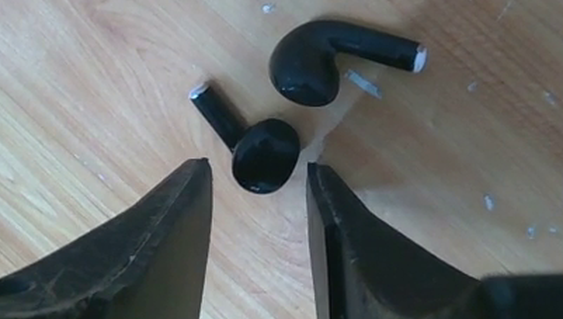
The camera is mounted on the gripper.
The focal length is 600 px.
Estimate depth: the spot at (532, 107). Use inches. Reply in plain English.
Roughly 4.6 in from the viewpoint.
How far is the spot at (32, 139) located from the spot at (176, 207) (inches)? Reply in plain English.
About 4.5 in, straight-line.
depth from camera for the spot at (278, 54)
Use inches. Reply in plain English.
Depth: 4.9 in.
